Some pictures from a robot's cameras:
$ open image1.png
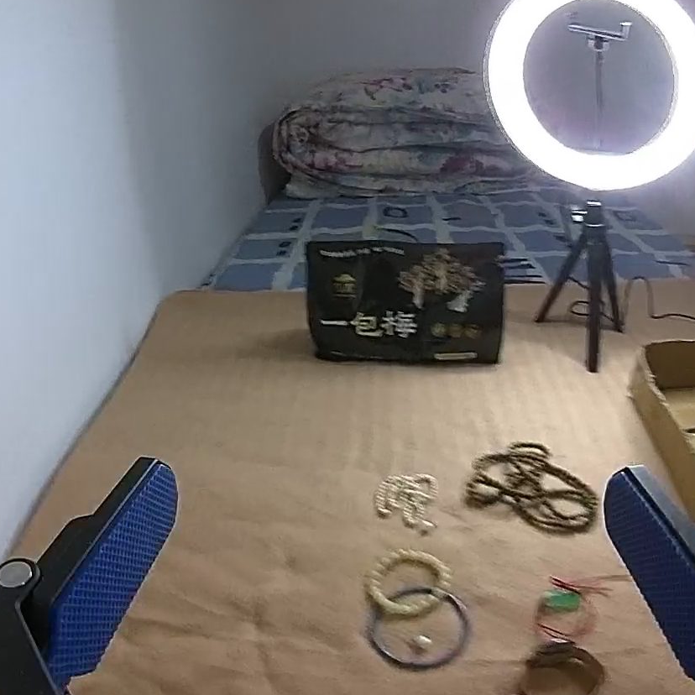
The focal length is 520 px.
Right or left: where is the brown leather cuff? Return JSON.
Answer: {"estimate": "right"}
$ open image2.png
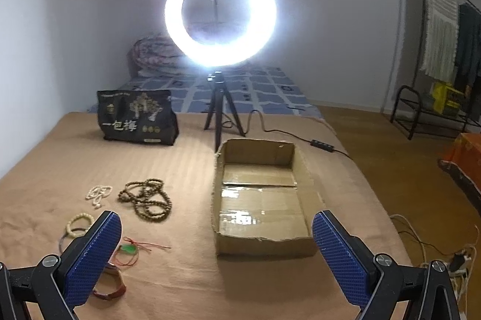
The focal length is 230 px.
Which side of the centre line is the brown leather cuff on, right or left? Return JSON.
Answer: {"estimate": "left"}
